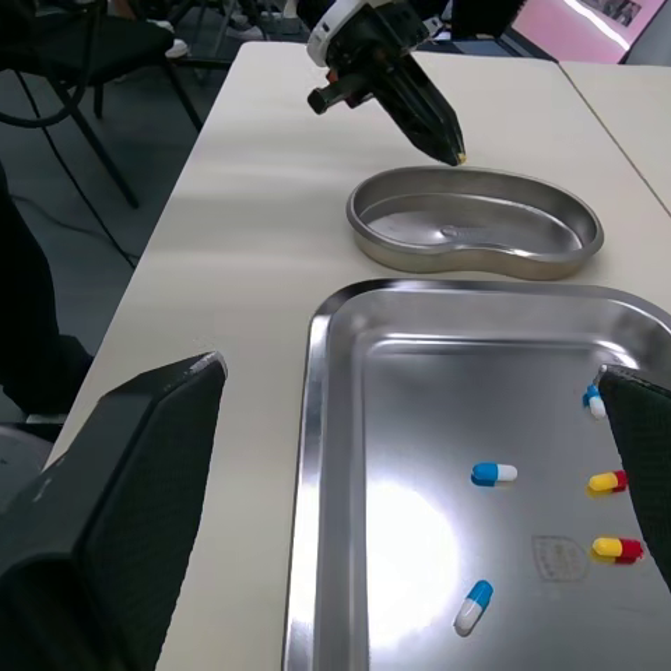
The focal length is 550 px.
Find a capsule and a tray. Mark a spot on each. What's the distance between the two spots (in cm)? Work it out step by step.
Capsule: at (475, 601), depth ≈ 20.9 cm
Tray: at (435, 378), depth ≈ 29.4 cm
Gap in the image plane ≈ 8.1 cm
Depth gap = 29.4 − 20.9 = 8.5 cm
Distance = √(gap in the image plane² + depth gap²) = √(8.1² + 8.5²) = 11.7 cm
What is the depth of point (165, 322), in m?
0.316
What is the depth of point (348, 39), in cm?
31.7
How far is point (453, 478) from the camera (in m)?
0.251
